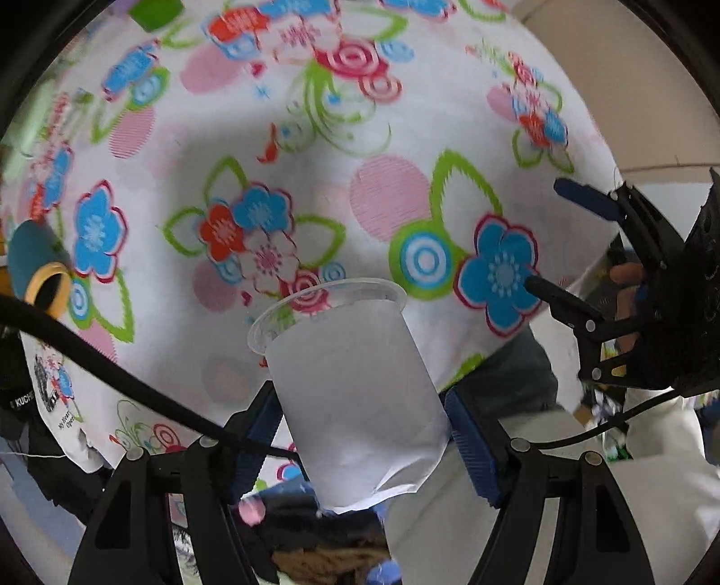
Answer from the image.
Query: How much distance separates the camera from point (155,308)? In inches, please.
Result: The camera is 6.7 inches from point (155,308).
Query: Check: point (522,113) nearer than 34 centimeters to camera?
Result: yes
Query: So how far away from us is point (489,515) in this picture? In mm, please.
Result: About 218 millimeters.
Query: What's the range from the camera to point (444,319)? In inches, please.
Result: The camera is 7.7 inches from point (444,319).
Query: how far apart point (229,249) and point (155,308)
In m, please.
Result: Just about 0.080 meters.
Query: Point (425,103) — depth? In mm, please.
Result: 158 millimeters, roughly.
